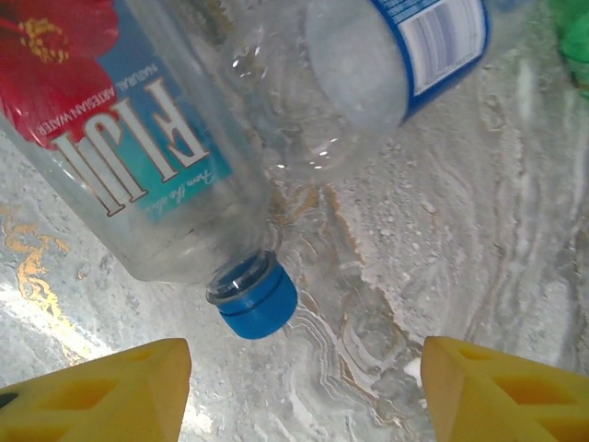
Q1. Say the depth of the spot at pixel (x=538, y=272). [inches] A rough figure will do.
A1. It's roughly 10 in from the lens.

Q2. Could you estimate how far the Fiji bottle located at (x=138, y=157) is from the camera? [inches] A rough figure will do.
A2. I'd say 4 in.

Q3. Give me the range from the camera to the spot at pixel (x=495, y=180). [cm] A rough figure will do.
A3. About 22 cm.

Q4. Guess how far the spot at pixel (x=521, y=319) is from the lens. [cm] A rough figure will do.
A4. About 25 cm from the camera.

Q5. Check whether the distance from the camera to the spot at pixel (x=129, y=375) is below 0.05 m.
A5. no

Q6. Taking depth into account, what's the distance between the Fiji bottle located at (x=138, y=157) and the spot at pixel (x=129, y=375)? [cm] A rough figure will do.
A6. ~6 cm

